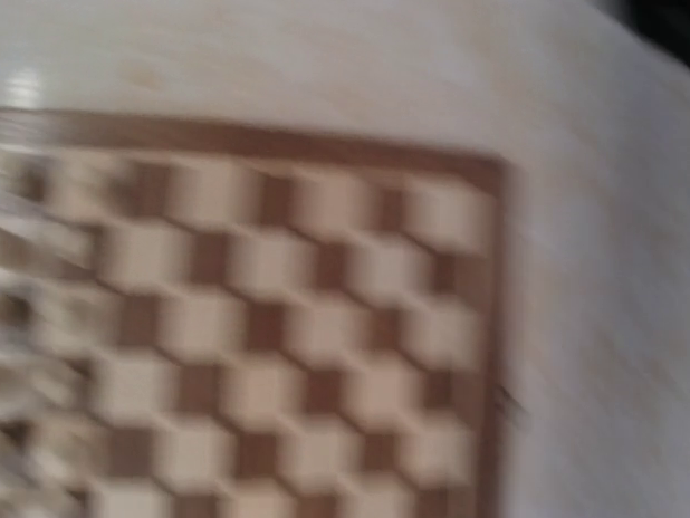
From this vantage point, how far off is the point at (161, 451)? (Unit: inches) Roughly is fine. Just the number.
10
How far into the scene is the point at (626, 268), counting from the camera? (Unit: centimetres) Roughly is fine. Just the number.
35
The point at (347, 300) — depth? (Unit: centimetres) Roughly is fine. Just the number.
27
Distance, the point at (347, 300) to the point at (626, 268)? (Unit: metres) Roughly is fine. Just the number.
0.20
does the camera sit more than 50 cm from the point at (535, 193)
No
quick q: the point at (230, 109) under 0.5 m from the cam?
Yes
